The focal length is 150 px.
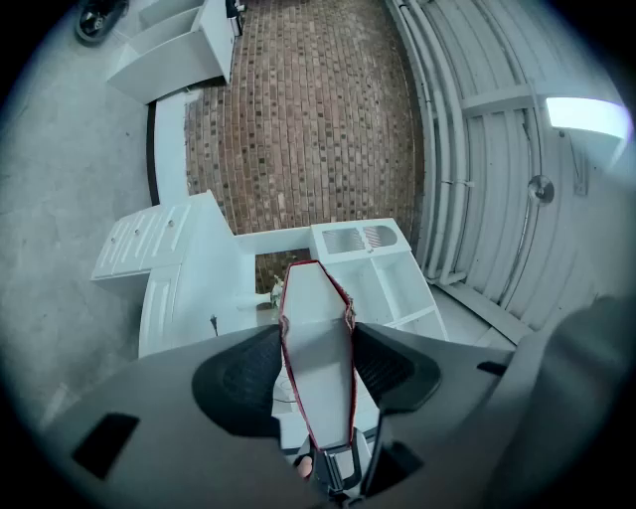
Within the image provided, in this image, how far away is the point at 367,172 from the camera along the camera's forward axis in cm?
123.9

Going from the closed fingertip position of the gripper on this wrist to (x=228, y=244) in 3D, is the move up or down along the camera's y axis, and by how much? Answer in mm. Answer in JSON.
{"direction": "up", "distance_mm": 101}

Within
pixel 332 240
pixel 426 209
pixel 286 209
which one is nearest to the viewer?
pixel 332 240

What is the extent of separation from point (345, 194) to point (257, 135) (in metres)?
0.876

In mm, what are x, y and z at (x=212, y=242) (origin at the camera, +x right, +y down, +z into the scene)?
(-507, -48, 643)

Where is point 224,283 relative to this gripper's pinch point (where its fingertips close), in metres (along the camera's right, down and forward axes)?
(-0.493, 0.114, 0.596)

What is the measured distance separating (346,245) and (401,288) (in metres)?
0.591

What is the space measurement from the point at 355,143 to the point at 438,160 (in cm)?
92.4

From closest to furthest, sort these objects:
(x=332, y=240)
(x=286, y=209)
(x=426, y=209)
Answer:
1. (x=332, y=240)
2. (x=286, y=209)
3. (x=426, y=209)

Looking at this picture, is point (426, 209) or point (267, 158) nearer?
point (267, 158)

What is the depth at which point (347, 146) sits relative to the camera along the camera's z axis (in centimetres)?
112.5

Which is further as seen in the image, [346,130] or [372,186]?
[372,186]

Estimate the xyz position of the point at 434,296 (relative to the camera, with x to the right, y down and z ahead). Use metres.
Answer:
(1.412, 0.539, 1.491)

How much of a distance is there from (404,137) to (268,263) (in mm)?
1842

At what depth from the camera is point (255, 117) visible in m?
0.901

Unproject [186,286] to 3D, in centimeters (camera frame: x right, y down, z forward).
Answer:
(-44.5, 12.0, 41.1)

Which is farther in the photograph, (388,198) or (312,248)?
(388,198)

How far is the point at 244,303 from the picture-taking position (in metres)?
0.821

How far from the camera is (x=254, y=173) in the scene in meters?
1.059

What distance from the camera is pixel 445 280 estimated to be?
1.313m

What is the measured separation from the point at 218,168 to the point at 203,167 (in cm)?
13.4

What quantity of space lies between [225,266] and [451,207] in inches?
77.53

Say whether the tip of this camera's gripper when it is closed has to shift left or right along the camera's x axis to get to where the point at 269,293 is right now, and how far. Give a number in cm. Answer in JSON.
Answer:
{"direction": "left", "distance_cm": 29.0}

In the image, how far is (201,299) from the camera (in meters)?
0.482

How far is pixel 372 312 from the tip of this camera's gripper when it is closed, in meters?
1.012

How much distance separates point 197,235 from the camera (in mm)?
524

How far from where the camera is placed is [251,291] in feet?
3.204
